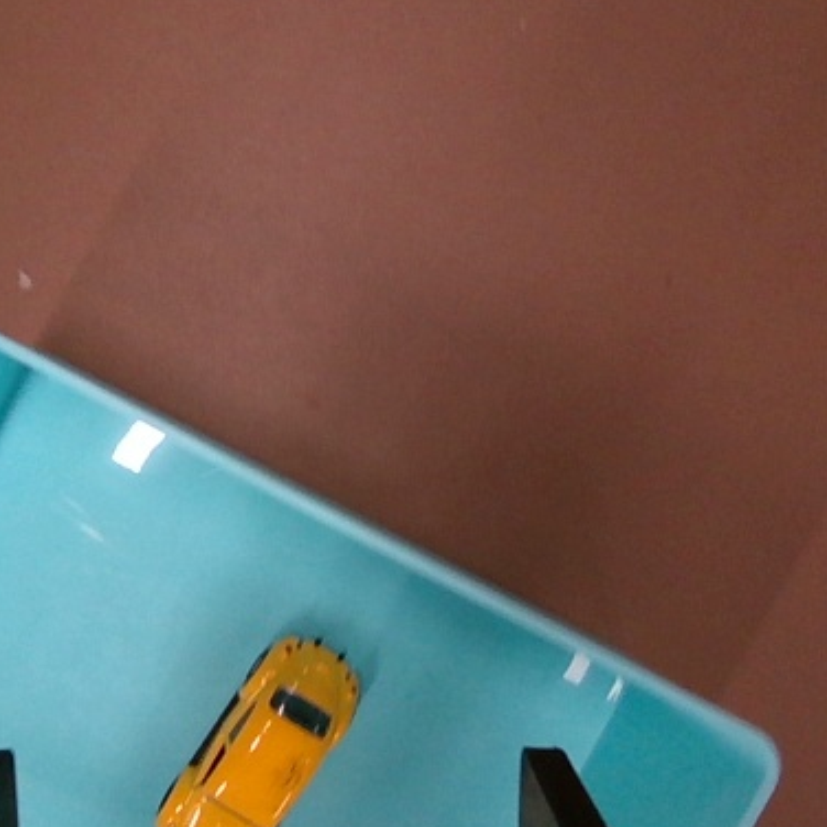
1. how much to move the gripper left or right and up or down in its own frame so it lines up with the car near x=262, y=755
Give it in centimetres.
1.2 cm left / 6.7 cm down
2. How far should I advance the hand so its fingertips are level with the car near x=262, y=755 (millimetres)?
146 mm
